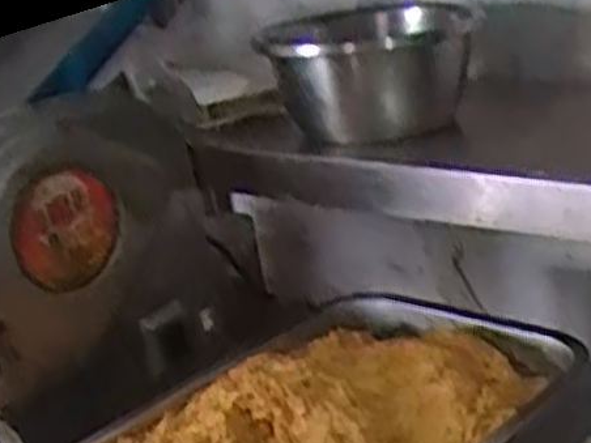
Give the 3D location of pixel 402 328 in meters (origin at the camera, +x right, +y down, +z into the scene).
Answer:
(0.096, 0.096, 0.915)

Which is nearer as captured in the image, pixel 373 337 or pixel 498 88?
pixel 373 337

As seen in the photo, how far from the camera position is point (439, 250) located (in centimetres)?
126.5

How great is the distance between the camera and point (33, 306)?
34.64 inches

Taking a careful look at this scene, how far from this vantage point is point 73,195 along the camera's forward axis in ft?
2.834

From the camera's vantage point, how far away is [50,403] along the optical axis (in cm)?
92.8

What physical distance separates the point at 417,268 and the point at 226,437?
2.061 feet

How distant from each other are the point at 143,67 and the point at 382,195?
33.1 cm

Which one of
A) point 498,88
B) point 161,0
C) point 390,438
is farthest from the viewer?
point 161,0

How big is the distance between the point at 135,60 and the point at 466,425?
0.569m

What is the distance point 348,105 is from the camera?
90.6 cm

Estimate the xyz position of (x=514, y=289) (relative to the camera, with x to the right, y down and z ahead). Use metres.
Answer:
(0.258, 0.080, 1.192)

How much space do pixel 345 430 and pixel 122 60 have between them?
52.1 centimetres

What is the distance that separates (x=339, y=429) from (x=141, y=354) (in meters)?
0.298

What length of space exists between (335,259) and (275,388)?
59.7cm

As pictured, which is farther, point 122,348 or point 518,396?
point 122,348

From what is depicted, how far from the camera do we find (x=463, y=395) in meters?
0.762

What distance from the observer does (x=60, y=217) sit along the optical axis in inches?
34.95

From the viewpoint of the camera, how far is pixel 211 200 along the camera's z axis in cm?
127.3

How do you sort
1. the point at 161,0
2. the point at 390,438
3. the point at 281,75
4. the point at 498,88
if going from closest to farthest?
1. the point at 390,438
2. the point at 281,75
3. the point at 498,88
4. the point at 161,0

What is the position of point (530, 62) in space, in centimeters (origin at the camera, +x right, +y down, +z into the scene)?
(23.6, -16.1, 102.0)

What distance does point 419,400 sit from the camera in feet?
2.545

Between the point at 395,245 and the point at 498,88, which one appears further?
the point at 395,245
